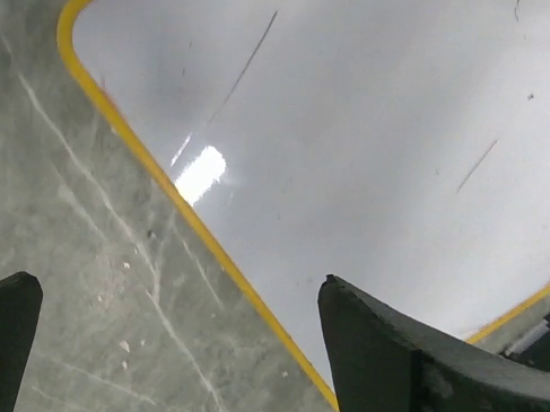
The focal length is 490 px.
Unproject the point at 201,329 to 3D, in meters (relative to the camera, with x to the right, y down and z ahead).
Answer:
(-0.041, 0.068, 0.264)

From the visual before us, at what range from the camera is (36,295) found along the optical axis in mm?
136

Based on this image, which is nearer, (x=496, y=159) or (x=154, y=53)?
(x=154, y=53)

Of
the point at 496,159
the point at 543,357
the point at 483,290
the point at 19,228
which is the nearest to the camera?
the point at 19,228

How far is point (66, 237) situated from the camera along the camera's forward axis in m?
0.217

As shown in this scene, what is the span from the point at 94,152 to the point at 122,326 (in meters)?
0.096

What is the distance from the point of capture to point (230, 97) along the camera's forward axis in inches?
8.70

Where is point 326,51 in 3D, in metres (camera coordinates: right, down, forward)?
(0.022, -0.070, 0.229)

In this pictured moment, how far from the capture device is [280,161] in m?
0.242

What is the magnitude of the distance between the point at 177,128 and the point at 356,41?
90mm

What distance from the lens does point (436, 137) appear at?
26.7 cm

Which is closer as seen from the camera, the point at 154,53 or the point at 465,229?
the point at 154,53

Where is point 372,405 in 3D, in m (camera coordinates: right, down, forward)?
(0.020, 0.043, 0.107)

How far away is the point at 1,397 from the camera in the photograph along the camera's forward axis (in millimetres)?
109

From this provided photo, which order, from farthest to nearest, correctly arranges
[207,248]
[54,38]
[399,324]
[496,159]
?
[496,159]
[207,248]
[54,38]
[399,324]

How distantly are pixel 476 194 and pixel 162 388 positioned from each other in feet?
0.684

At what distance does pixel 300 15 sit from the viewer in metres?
0.218

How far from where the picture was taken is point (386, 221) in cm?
27.7

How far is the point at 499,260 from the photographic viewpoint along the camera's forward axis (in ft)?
1.054

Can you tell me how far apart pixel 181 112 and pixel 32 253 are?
96mm
